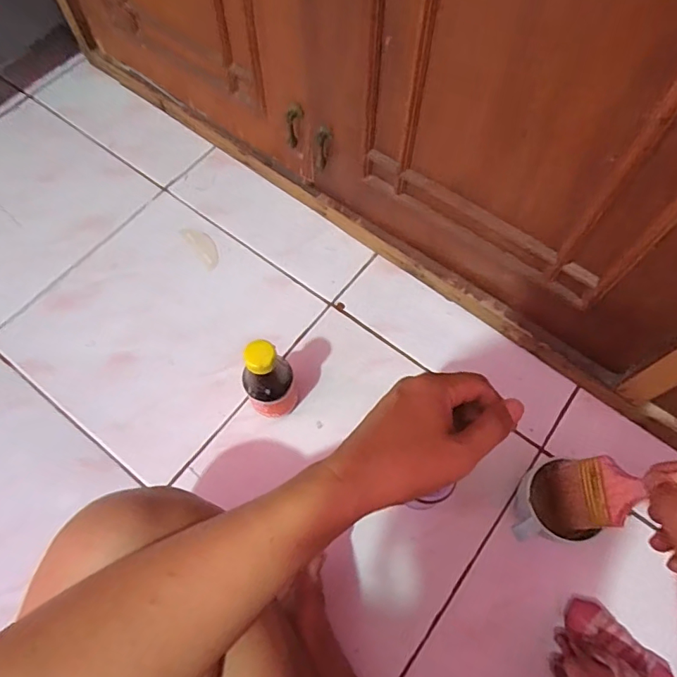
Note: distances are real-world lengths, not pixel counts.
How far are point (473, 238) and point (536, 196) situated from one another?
10.7 centimetres

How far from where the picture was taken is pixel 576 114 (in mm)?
359

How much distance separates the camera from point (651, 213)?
1.230ft

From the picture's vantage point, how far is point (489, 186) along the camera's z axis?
1.507 feet

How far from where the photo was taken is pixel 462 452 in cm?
29.9

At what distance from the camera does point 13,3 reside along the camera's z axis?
0.80 m

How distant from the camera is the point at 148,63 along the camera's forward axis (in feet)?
2.31

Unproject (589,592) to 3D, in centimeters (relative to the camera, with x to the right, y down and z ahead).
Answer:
(25.1, 25.3, 47.9)

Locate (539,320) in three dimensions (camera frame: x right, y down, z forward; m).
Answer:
(0.228, -0.020, 0.553)

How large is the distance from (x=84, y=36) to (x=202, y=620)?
0.84 m

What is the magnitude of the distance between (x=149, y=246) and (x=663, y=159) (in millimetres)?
554

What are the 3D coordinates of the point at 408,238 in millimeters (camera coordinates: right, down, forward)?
(85, -121, 593)

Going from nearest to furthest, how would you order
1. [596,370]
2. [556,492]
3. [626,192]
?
[626,192] → [556,492] → [596,370]

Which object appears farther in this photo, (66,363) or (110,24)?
(110,24)

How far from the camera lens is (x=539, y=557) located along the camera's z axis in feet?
1.62

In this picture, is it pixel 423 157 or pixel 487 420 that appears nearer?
pixel 487 420

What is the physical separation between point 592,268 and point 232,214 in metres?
0.45

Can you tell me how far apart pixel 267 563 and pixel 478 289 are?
41.9cm

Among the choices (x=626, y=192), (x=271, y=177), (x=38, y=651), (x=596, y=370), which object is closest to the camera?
(x=38, y=651)

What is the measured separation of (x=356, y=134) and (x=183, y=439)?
383mm

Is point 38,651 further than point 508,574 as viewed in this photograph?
No

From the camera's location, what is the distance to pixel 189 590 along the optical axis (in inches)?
10.08

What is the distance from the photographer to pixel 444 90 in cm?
41.7
